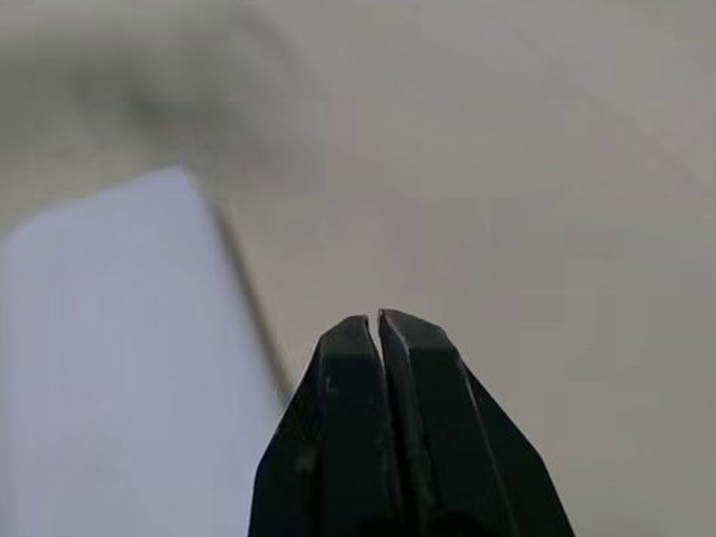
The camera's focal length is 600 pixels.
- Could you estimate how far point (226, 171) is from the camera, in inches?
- 10.5 in
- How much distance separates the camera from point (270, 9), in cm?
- 34.5 cm
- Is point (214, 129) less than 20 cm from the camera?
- No
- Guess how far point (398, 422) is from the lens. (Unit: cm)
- 7.1 cm
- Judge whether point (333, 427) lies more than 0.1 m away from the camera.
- No
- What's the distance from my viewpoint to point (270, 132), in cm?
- 28.1 cm
